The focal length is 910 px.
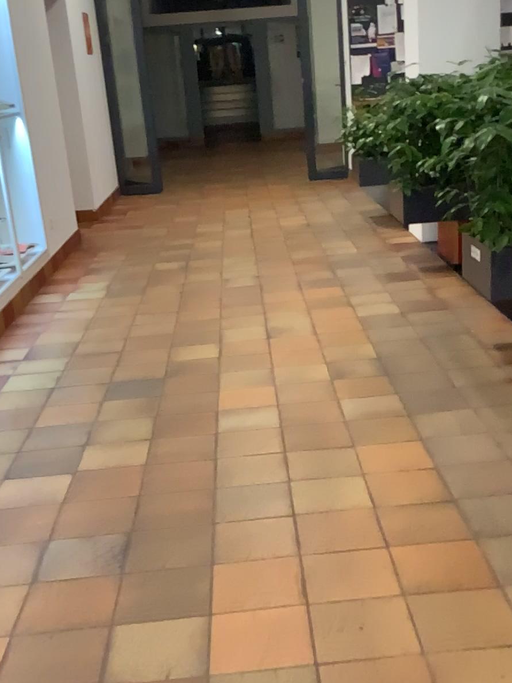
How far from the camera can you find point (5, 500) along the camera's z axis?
10.1ft

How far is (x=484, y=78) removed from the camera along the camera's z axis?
12.6ft

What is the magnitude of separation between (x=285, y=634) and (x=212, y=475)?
97cm

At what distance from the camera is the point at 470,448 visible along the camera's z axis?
3165mm

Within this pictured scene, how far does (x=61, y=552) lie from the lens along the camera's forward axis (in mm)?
2699

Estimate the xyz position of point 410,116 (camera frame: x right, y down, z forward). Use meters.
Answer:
(0.69, -1.01, 4.08)

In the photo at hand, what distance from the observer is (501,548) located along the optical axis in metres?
2.51

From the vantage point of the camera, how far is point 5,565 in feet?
8.72

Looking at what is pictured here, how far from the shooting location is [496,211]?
3.66 m

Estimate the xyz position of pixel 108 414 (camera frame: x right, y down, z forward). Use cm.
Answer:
(-60, 30, 377)

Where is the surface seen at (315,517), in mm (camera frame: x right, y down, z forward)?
(183, 539, 2771)

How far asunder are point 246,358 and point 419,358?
0.81m

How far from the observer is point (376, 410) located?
3.58m

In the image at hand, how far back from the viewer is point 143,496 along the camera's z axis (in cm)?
301
